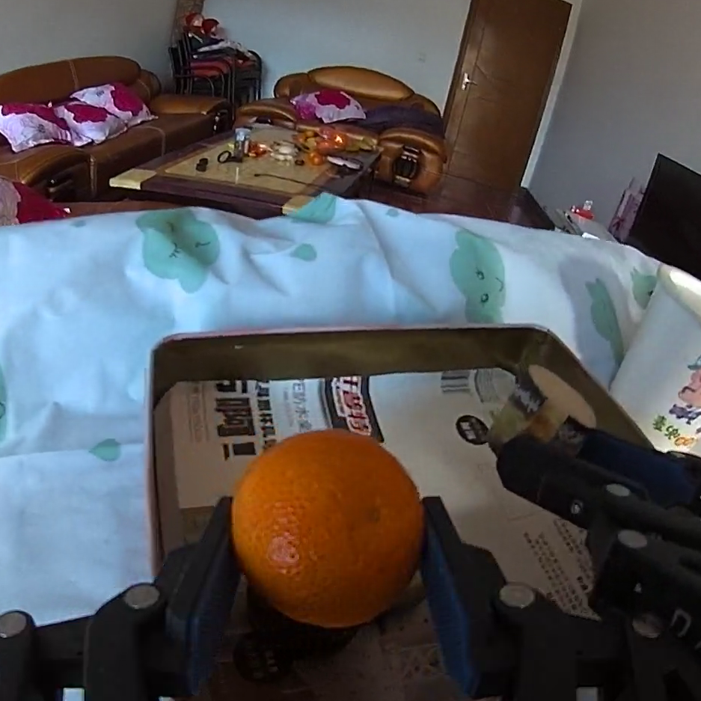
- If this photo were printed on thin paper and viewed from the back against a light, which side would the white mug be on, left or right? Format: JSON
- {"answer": "left"}
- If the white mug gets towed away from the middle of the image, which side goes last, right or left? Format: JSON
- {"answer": "left"}
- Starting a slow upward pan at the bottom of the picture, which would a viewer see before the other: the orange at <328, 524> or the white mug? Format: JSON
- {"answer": "the orange"}
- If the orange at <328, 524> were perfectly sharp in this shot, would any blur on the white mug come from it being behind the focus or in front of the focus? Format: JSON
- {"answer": "behind the focus"}
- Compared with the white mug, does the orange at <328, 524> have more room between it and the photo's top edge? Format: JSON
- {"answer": "yes"}
